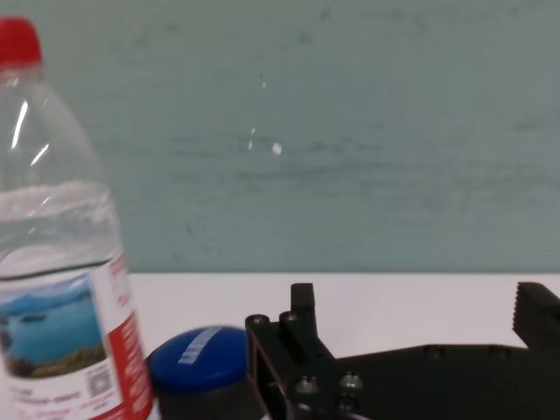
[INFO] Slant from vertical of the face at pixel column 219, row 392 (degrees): 29
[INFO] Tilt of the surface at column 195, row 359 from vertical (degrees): 82
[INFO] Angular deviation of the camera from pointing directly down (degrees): 73
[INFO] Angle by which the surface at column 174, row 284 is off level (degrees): 0
